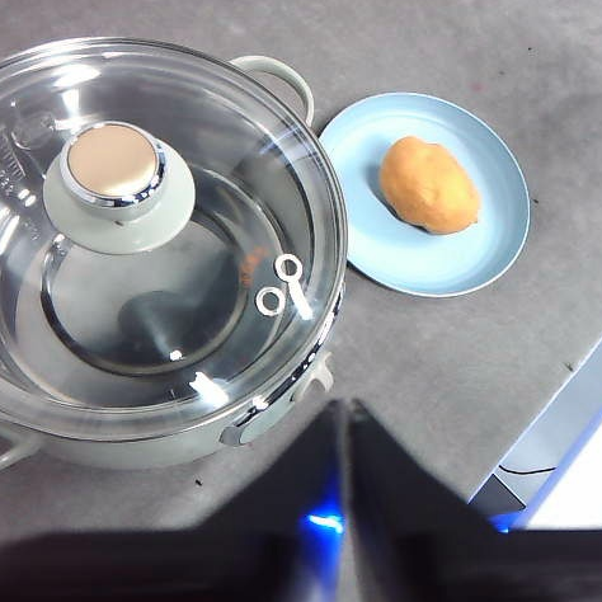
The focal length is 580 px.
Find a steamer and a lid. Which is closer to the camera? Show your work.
Steamer: pixel (120, 446), depth: about 28.7 cm
Lid: pixel (221, 238), depth: about 42.2 cm
Comparison: 28.7 < 42.2
Answer: steamer
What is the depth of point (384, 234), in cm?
49.9
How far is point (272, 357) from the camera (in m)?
0.31
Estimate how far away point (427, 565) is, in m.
0.06
